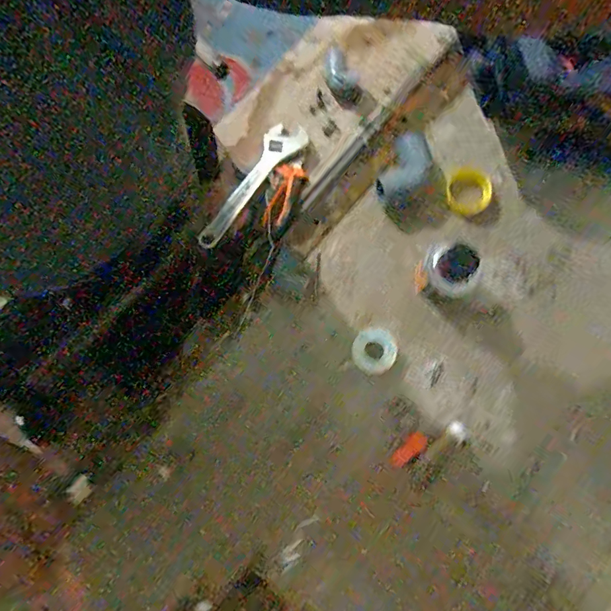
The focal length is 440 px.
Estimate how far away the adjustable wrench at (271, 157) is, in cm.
62.0
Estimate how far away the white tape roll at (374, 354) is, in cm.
54.6
